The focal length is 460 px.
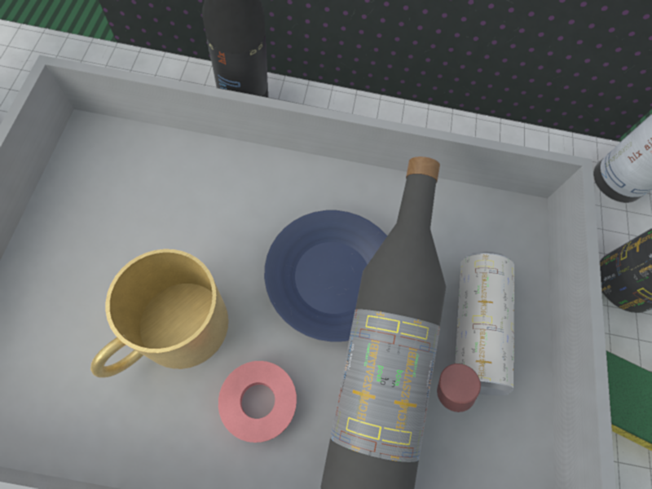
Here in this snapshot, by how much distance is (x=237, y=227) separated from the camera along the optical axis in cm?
51.2

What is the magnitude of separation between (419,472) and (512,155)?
13.11 inches

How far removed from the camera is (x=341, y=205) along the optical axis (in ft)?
1.748

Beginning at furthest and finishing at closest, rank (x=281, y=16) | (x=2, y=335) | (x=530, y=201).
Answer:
(x=281, y=16) → (x=530, y=201) → (x=2, y=335)

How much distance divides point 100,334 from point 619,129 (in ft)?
3.467

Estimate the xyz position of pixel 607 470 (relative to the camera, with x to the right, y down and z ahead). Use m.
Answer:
(0.228, 0.183, 0.375)

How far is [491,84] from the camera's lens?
0.940 m

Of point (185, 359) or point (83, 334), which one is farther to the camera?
point (83, 334)

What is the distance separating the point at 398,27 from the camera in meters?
0.856

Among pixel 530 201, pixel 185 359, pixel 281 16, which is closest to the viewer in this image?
pixel 185 359

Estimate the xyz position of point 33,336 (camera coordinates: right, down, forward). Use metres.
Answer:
(-0.284, 0.089, 0.451)

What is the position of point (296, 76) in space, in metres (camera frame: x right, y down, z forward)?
(-0.065, -0.369, 1.017)

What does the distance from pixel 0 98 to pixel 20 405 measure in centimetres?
36.6

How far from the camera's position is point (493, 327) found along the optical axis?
43.5cm

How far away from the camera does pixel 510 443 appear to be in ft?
1.463

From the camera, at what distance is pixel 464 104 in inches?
39.55

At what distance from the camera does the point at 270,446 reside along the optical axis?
1.407 feet

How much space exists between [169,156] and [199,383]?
0.262 m

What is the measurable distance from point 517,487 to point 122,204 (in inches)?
19.38

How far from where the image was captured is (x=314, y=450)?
430mm

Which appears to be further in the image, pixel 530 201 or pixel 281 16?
pixel 281 16

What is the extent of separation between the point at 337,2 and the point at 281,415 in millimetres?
721
